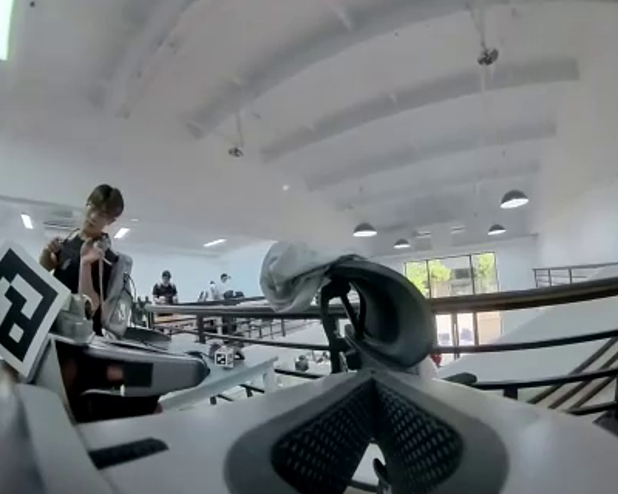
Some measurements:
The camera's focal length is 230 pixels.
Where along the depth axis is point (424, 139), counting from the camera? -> 151.9 inches.
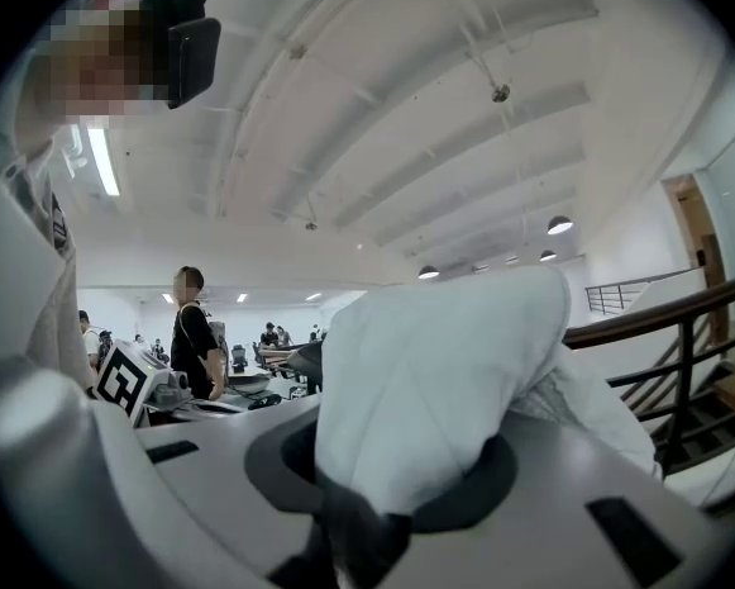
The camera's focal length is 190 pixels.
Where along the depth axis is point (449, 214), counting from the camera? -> 168.3 inches.
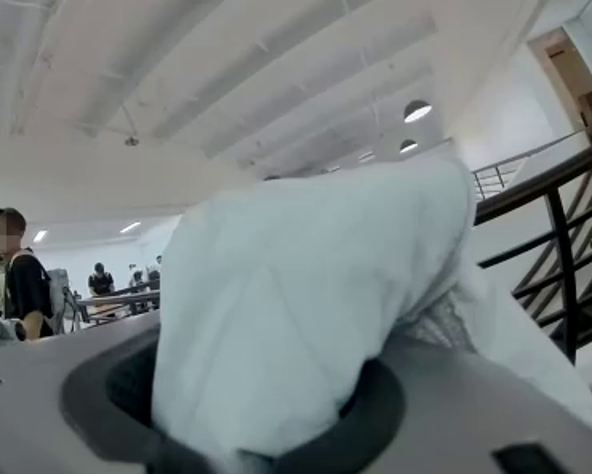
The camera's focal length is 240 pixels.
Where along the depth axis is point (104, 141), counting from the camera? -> 129.8 inches.
